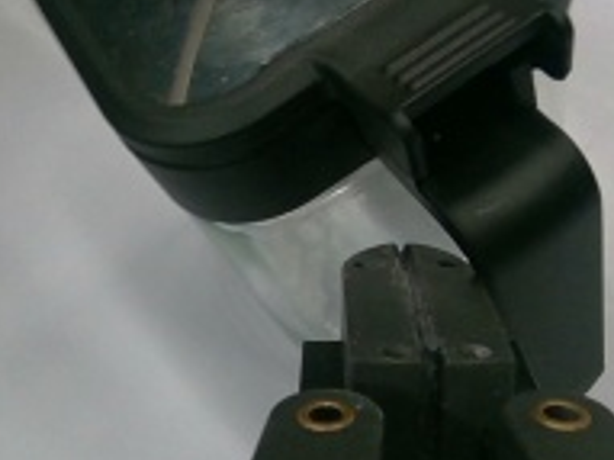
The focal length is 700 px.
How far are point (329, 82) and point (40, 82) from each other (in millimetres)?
185

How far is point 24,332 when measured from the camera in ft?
0.636

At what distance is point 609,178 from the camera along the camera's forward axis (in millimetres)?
163

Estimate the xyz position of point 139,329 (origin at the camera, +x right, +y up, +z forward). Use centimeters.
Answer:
(-4.3, -2.6, 18.2)

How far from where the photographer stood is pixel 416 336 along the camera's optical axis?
8.0 cm

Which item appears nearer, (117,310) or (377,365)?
(377,365)

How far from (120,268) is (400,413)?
13.5 centimetres

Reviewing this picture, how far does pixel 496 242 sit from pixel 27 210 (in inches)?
6.70

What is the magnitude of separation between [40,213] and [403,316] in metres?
0.162

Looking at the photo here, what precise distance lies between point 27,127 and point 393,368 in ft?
0.657

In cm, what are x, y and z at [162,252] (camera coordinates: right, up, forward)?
(-3.9, -0.6, 19.3)

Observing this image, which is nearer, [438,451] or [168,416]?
[438,451]

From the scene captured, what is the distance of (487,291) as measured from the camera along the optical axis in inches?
3.45

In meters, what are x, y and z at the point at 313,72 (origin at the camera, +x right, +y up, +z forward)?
(0.001, 0.021, 0.097)

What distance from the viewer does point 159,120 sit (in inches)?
3.95

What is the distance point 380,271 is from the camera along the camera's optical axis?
96 mm

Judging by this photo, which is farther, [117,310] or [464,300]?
[117,310]

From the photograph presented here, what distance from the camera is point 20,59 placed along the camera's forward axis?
262 millimetres

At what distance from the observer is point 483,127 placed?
98 millimetres

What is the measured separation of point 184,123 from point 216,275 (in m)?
0.089

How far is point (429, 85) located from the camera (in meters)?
0.088
